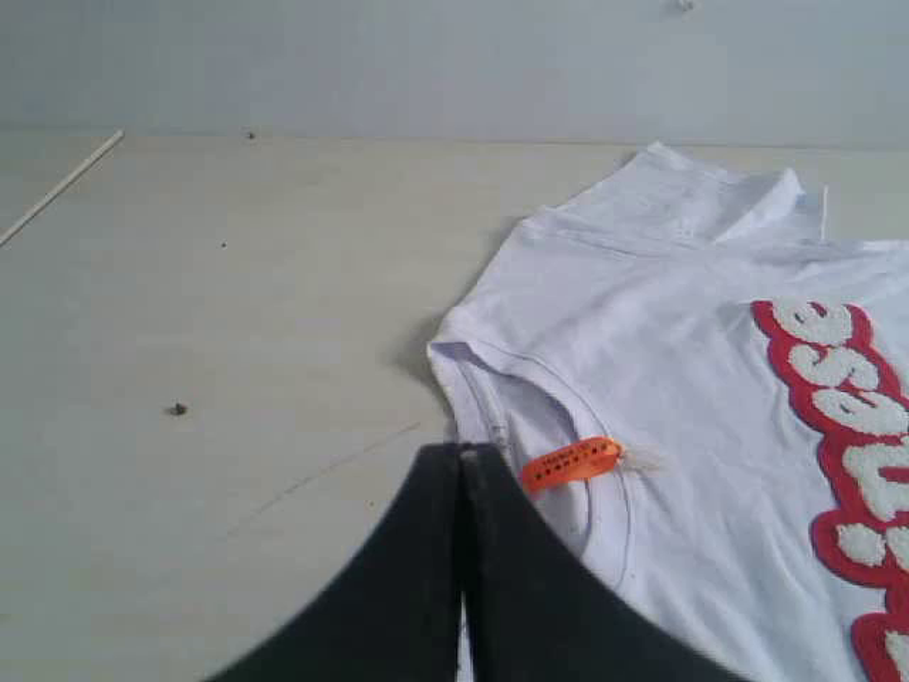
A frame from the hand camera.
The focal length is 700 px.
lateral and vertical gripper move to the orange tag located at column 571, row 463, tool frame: 0.05 m right, then 0.11 m down
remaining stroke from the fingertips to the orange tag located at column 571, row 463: 0.18 m
